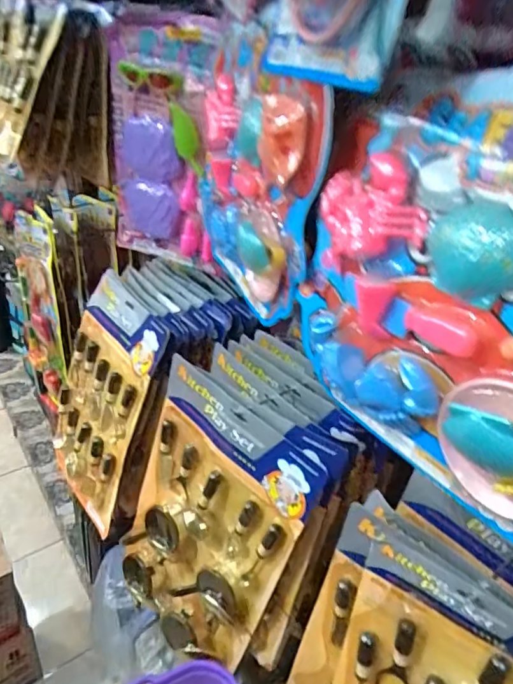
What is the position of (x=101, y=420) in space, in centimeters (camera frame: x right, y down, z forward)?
(-29.4, 14.9, 92.0)

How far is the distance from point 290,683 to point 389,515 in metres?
0.427

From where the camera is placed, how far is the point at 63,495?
1869 millimetres

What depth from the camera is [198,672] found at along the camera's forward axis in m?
0.636

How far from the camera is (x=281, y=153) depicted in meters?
0.377

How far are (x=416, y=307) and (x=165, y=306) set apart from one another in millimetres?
622

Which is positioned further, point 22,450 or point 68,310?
point 22,450

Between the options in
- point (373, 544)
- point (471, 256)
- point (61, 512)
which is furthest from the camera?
point (61, 512)

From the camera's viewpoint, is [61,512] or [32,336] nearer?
[32,336]

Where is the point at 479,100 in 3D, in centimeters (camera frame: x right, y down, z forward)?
(13.2, -14.2, 28.6)

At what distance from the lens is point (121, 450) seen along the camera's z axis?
2.842ft

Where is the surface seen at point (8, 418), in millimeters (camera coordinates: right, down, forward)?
(-1154, 354, 2258)

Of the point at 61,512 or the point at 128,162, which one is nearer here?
the point at 128,162

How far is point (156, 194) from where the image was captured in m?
0.821

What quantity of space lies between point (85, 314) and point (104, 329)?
0.087 meters

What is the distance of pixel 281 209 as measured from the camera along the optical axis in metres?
0.442

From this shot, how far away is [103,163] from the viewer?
0.874m

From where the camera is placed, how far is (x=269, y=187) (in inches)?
17.83

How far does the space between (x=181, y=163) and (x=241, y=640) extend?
2.426 feet

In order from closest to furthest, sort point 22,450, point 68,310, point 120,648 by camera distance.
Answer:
point 120,648 < point 68,310 < point 22,450

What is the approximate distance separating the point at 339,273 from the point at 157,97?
1.637 feet

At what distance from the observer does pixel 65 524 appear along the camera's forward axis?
179.8 centimetres

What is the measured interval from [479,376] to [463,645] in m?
0.341
